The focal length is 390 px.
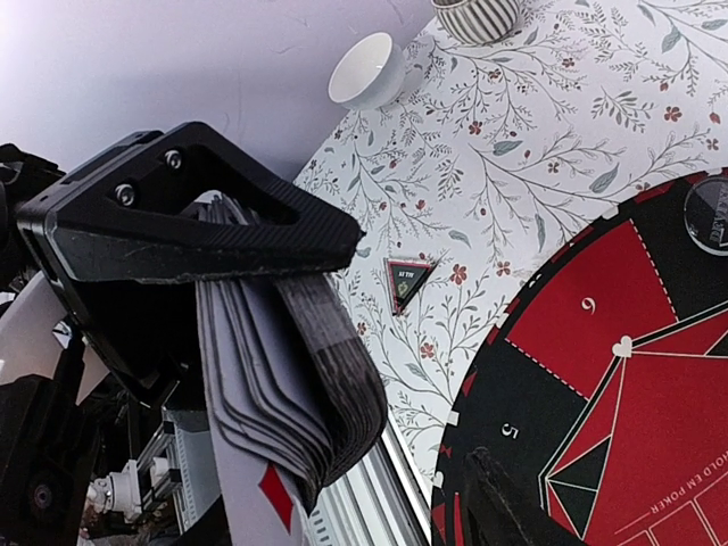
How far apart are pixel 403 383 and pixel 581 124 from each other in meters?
0.298

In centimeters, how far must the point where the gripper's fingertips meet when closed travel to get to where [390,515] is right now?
29.7

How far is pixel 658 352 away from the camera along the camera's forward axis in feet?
0.698

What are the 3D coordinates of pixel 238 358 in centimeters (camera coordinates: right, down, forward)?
(-2.6, 1.8, 7.4)

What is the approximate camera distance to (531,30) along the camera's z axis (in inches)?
14.34

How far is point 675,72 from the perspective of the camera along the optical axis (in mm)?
237

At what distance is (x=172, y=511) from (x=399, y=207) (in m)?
0.887

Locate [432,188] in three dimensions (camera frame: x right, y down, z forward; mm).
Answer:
(72, -88, 408)

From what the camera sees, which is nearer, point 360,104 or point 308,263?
point 308,263

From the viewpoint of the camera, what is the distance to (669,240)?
225 mm

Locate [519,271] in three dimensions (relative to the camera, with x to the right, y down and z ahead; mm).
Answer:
(131, 1, 313)

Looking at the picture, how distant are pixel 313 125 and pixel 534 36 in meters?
0.395

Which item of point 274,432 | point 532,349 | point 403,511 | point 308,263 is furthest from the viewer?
point 403,511

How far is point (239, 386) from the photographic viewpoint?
70 millimetres

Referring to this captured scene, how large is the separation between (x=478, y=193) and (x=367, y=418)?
32.5 centimetres

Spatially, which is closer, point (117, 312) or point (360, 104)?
point (117, 312)

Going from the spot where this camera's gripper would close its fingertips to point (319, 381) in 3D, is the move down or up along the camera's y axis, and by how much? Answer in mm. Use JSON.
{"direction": "up", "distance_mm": 30}

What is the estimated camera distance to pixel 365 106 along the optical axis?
0.482 meters

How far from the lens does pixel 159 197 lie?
10.2 cm

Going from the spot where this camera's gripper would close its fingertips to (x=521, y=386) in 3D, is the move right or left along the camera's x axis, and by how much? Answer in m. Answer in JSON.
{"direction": "right", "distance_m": 0.122}

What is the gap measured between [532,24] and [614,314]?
13.56 inches

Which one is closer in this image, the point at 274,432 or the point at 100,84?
the point at 274,432

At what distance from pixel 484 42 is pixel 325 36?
0.263 m

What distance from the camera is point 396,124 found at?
483 mm

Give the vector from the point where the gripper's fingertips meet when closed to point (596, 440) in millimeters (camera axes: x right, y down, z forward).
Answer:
(163, 69, 131)

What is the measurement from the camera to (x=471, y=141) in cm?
38.7

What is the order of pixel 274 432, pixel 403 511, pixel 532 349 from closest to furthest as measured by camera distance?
pixel 274 432 → pixel 532 349 → pixel 403 511
